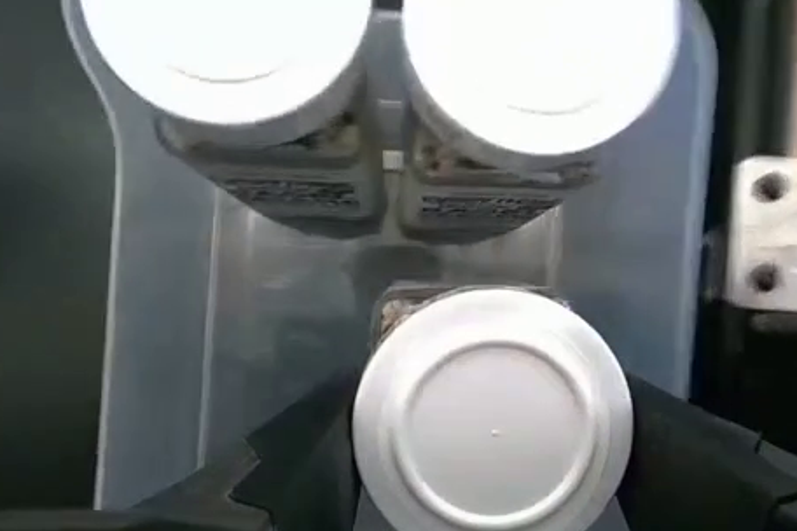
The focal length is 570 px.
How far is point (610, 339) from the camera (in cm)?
20.5
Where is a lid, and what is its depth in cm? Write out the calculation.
Pixel: (495, 407)
Opposite edges: (353, 427), (631, 427)
Size in pixels = 631 - 353 = 278 px
True size ≈ 4.4 cm
Distance from the camera = focal length * true size / size in pixels = 570 * 4.4 / 278 = 9.0 cm
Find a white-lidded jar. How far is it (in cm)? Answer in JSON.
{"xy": [235, 49], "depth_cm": 8.8}
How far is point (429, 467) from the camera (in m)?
0.088
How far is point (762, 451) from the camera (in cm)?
7.1
